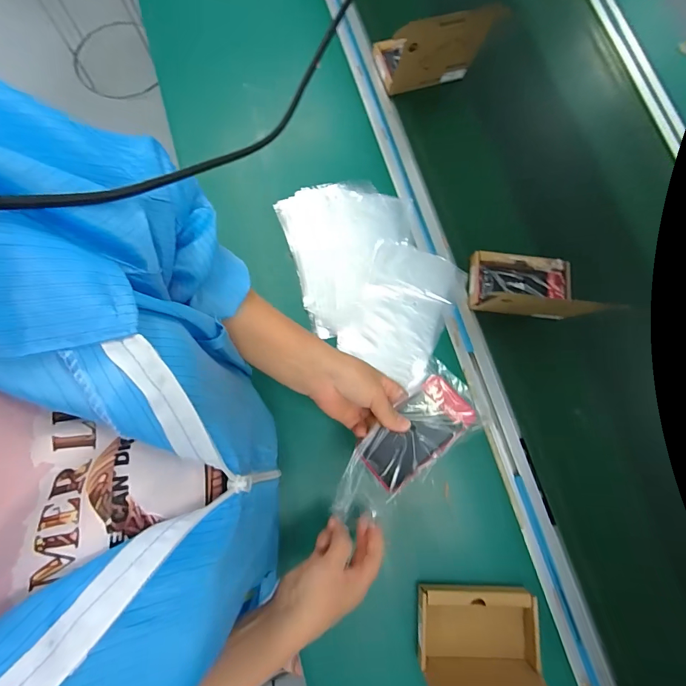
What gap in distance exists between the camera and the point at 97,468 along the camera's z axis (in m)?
0.173

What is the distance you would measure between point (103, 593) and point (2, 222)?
150mm

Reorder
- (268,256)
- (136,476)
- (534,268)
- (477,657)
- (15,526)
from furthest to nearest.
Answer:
(268,256) → (534,268) → (477,657) → (136,476) → (15,526)

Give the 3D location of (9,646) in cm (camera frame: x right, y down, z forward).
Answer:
(-11.1, 10.1, 13.0)

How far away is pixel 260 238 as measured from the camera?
719 mm

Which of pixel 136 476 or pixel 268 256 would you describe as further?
pixel 268 256

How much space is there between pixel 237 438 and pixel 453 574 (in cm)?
37.7

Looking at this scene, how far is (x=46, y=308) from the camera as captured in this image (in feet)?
0.519

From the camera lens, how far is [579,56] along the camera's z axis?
0.821m

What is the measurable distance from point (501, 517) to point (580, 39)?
3.145ft

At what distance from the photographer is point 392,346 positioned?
545 millimetres

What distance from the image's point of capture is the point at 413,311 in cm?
54.7

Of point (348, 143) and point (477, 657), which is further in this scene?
point (348, 143)

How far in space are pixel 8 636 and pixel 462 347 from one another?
0.506 metres

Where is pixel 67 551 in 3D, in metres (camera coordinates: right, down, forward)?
(-0.114, 0.086, 0.161)

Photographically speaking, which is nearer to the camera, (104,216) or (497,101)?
(104,216)

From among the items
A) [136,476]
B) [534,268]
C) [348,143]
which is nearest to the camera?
[136,476]

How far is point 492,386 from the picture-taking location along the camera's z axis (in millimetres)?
544

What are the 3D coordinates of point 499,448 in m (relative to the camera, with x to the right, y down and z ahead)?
(0.206, 0.139, 0.516)

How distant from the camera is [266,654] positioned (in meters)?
0.309

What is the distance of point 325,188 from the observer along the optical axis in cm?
57.4

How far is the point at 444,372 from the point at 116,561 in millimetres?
333

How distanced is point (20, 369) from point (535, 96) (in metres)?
0.828
